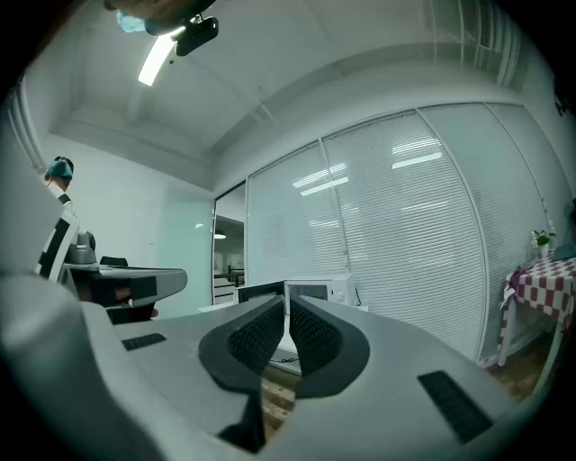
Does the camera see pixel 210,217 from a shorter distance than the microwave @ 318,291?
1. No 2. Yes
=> 1. No
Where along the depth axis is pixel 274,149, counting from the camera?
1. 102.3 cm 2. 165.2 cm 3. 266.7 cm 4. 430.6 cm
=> 2. 165.2 cm
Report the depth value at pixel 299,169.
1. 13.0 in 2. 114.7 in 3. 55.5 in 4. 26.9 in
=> 3. 55.5 in
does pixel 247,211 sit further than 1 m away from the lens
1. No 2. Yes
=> 2. Yes
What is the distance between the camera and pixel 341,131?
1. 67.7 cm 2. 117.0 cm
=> 2. 117.0 cm
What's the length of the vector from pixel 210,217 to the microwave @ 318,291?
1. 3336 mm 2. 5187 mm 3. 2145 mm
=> 3. 2145 mm
